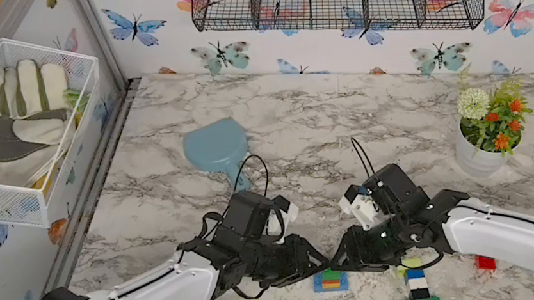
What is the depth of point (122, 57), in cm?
120.8
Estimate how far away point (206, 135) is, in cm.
113.6
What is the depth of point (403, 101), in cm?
120.1
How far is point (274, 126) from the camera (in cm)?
115.5
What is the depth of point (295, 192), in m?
1.037
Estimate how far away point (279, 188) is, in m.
1.041
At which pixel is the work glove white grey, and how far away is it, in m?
(26, 105), 0.786 m
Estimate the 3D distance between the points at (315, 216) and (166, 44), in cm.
56.8
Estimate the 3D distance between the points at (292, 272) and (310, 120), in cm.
47.2
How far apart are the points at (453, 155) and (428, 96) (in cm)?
19.5
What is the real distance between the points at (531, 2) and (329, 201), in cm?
64.2
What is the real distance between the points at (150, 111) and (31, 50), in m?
0.430
